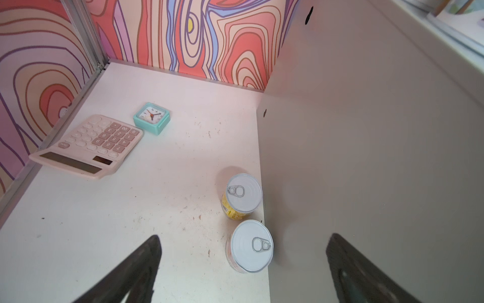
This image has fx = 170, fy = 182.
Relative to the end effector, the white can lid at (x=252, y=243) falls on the right.
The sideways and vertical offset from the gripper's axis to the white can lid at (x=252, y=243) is 1.9cm to the right and 17.6cm down.
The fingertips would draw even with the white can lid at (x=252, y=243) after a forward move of 12.9cm.
